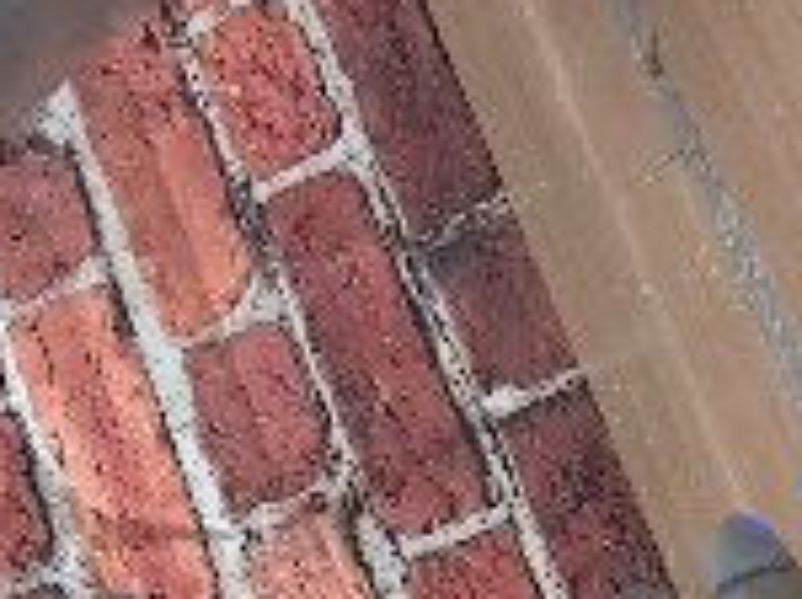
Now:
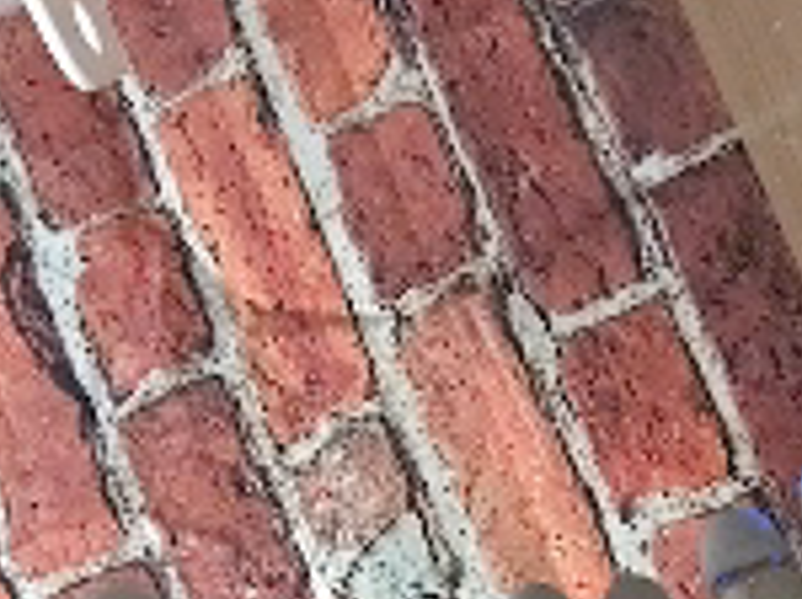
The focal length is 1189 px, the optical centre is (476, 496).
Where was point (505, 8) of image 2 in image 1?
[364, 239]
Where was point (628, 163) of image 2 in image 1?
[478, 393]
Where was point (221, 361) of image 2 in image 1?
[61, 569]
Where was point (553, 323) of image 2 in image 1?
[402, 546]
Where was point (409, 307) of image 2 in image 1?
[258, 524]
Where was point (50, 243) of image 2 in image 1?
out of view
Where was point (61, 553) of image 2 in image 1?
out of view
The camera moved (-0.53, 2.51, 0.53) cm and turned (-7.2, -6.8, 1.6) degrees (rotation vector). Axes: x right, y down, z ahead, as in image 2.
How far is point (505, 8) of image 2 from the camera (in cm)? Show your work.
In image 1: (364, 239)
Lens distortion: small, but non-square pixels can throw off triangulation
Depth by eye ≈ 58.0 cm
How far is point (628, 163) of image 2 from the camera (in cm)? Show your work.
In image 1: (478, 393)
Lens distortion: small, but non-square pixels can throw off triangulation
Depth by eye ≈ 56.4 cm
